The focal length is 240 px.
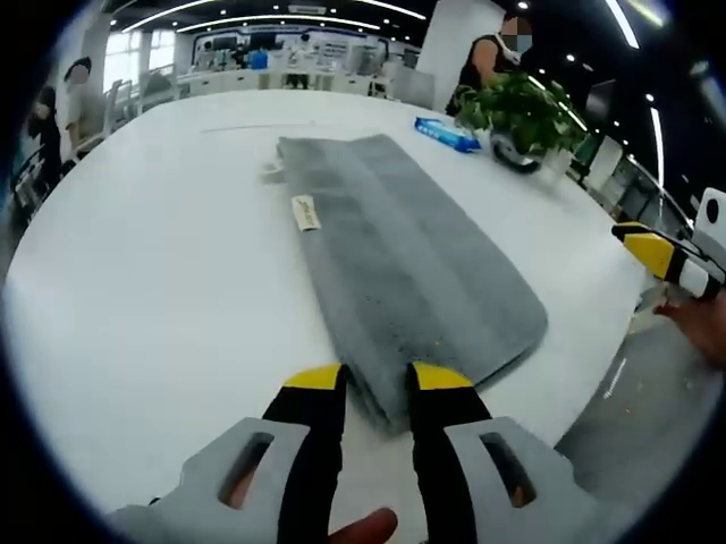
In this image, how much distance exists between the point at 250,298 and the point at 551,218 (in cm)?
54.6

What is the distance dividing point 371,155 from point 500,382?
299mm

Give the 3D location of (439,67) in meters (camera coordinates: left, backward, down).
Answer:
(-0.948, -2.426, -2.738)

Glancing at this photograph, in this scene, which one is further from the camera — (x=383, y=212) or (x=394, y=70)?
(x=394, y=70)

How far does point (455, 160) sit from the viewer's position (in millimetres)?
453

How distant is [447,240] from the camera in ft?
0.700

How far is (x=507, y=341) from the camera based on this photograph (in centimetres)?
15.0

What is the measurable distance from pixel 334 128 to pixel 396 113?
15.59 inches

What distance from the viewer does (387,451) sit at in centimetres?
10.0

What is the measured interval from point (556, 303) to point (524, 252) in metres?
0.082

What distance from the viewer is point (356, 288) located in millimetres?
154

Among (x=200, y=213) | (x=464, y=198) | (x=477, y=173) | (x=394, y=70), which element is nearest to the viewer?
(x=200, y=213)

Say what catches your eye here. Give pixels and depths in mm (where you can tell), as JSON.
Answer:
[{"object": "small label", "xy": [304, 212], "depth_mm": 192}, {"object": "white table", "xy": [148, 283]}, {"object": "potted plant", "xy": [522, 111], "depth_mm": 438}, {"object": "grey towel", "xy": [403, 266], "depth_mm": 177}, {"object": "blue wipes pack", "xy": [445, 133], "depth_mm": 526}]

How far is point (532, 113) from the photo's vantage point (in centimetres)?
42.4

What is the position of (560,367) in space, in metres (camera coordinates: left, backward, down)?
(-0.174, -0.155, 0.096)

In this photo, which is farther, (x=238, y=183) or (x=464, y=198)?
(x=464, y=198)

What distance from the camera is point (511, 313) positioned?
0.554 ft

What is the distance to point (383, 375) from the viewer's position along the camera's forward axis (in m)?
0.118
